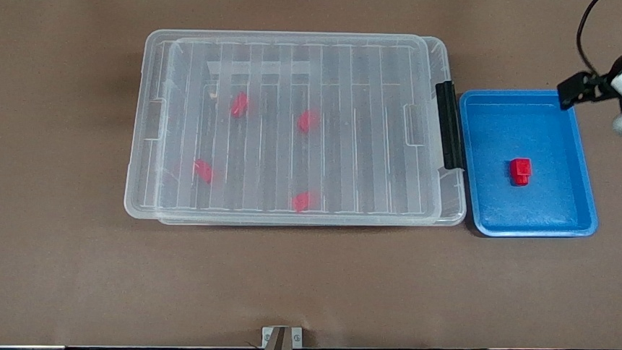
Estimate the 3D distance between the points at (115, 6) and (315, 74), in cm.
61.3
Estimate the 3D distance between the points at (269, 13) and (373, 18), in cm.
27.0
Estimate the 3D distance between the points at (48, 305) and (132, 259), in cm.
19.2
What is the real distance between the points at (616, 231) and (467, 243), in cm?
32.8
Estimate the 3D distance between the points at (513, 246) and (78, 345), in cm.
93.4
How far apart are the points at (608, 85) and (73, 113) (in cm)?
107.3
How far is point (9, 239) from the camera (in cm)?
104.5
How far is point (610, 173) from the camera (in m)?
1.080
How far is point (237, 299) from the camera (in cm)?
99.9
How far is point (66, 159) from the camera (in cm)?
111.2
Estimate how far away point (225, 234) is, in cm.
104.5
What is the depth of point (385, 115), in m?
0.939
